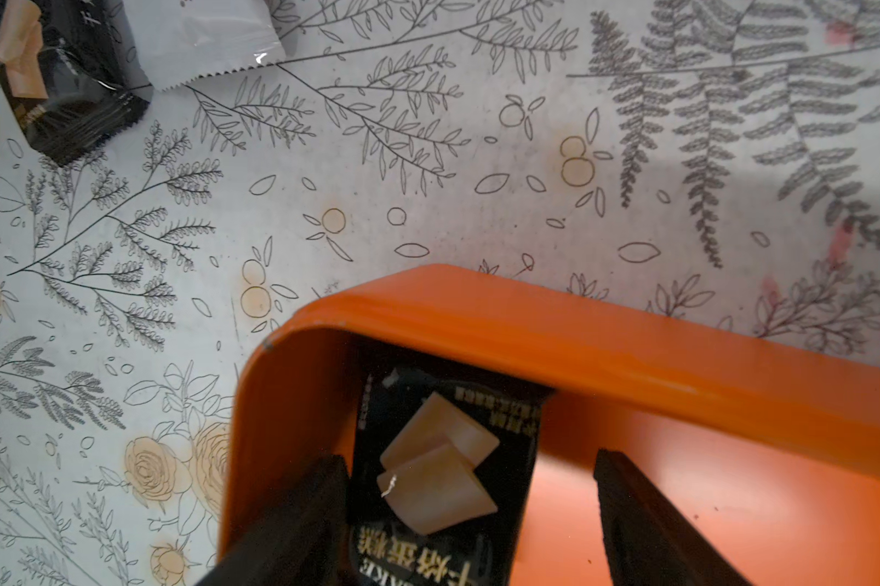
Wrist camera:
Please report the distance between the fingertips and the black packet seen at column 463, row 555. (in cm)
1.7
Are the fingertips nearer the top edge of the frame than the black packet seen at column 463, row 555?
yes
